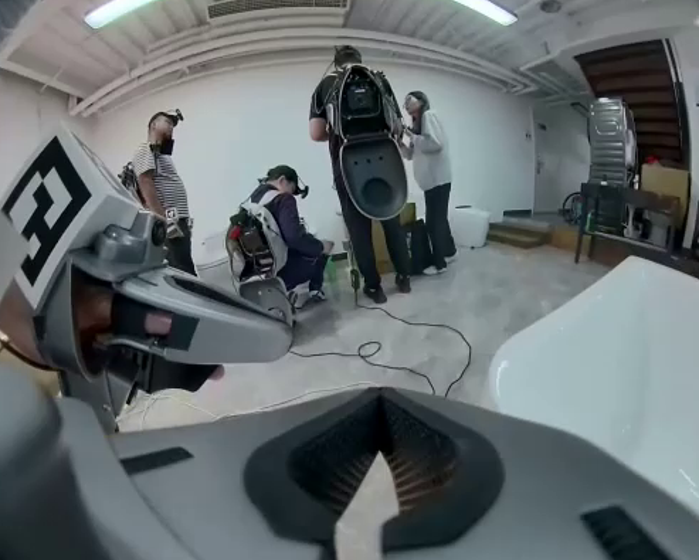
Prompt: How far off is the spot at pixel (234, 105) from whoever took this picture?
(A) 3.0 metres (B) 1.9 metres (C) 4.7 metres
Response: (B)

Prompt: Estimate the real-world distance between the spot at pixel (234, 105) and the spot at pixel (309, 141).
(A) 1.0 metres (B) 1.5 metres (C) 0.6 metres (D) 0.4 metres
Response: (A)

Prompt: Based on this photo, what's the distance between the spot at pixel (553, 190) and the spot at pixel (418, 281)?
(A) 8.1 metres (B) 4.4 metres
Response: (B)

